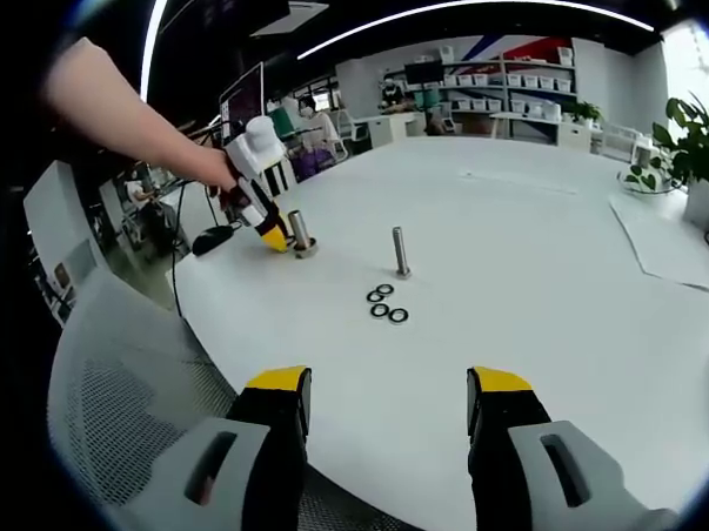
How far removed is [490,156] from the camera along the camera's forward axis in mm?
615

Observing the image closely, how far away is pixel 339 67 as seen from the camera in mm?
4713

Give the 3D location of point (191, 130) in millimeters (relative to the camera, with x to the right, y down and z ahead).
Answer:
(-3769, -2965, 4077)

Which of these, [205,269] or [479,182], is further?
[479,182]

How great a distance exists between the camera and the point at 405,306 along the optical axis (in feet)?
0.80

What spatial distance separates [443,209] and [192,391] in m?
0.45

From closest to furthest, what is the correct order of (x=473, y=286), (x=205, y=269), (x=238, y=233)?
1. (x=473, y=286)
2. (x=205, y=269)
3. (x=238, y=233)

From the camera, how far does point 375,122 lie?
326.0cm

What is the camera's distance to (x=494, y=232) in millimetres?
307

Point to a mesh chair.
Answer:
(128, 428)

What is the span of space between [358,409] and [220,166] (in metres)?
0.34

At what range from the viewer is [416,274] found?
276 millimetres

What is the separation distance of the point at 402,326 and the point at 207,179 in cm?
31.8

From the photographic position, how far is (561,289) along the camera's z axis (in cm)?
19.5

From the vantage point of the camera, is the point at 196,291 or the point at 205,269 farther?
the point at 205,269

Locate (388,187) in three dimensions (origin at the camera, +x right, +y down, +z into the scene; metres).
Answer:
(0.075, -0.175, 0.534)

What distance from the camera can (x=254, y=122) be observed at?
27.3 centimetres

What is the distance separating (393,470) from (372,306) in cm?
16.3

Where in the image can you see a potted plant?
(697, 146)
